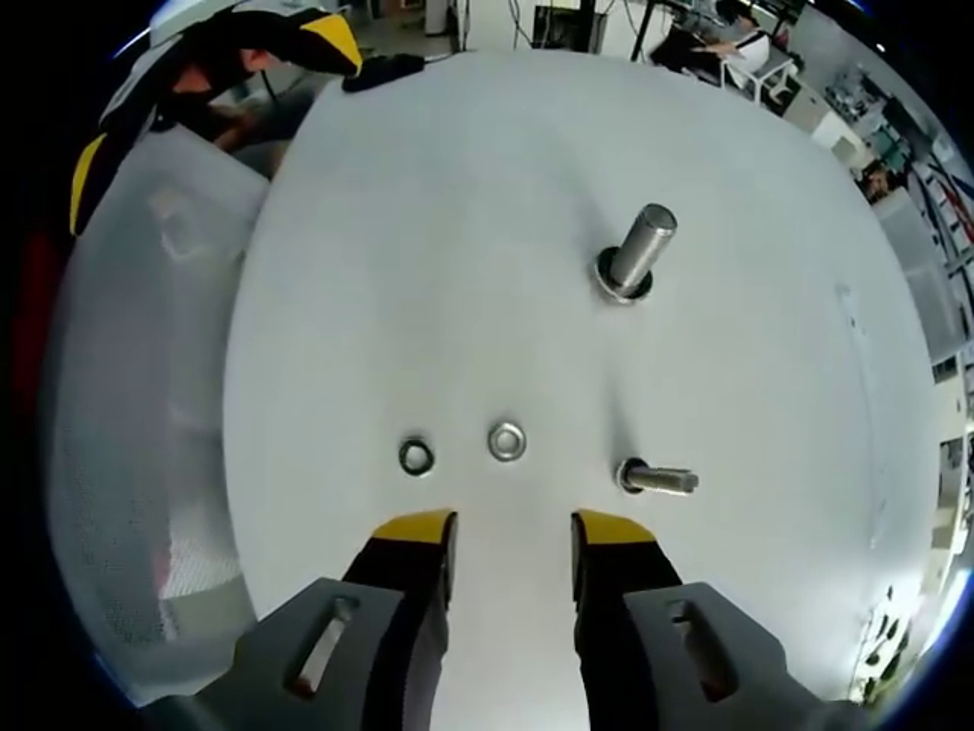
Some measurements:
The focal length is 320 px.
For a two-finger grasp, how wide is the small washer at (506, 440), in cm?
1.9 centimetres
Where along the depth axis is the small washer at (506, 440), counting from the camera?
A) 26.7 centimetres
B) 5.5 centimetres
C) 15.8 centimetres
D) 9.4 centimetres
C
